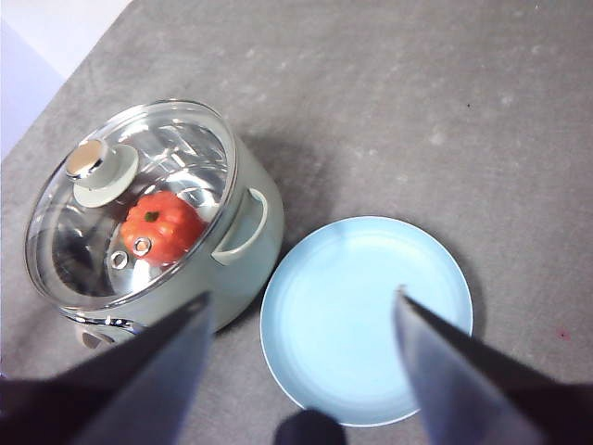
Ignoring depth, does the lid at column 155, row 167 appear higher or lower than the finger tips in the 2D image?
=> higher
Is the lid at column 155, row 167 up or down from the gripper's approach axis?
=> down
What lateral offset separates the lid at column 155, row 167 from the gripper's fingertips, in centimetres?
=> 17.5 left
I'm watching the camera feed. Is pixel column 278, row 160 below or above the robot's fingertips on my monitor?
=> above
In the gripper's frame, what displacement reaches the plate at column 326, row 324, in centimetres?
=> 2.3 right; 17.5 down; 23.5 forward
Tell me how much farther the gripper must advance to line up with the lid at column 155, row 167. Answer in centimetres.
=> 36.9
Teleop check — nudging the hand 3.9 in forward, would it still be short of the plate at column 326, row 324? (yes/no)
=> yes
